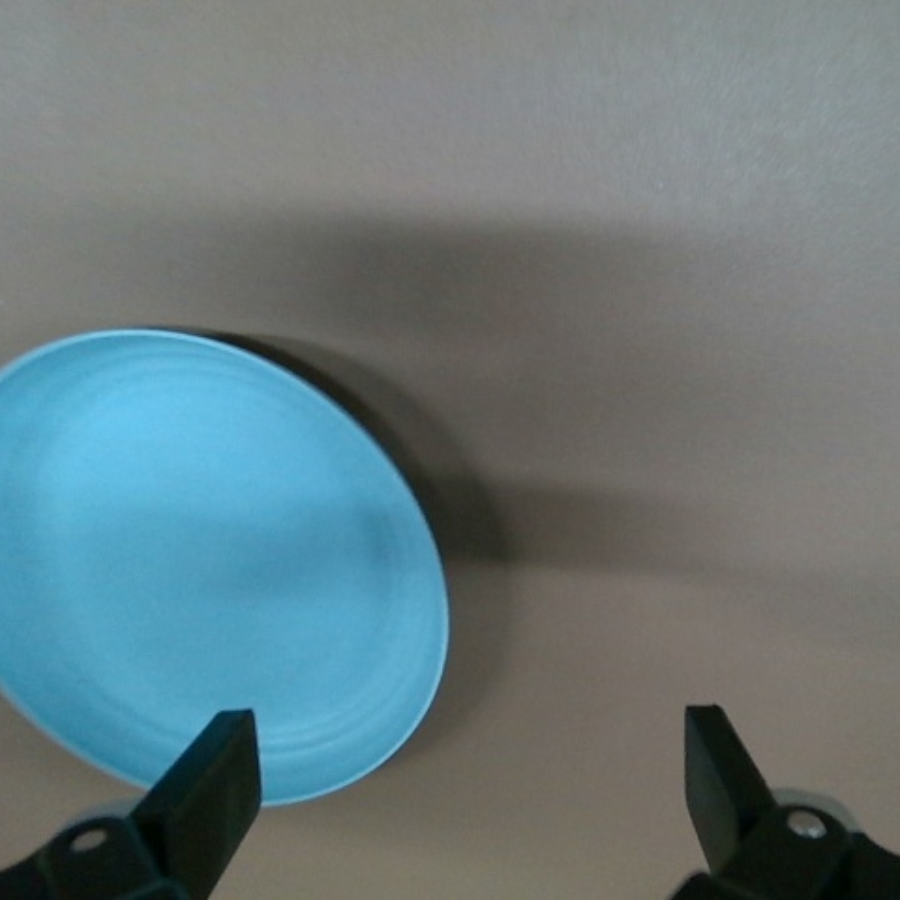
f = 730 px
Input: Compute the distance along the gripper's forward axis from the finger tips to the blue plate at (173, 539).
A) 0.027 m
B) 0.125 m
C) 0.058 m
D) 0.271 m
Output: B
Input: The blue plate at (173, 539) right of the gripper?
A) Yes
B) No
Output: B
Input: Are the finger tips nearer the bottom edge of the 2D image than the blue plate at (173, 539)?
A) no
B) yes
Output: B
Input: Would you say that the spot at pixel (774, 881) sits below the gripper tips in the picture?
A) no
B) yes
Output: B
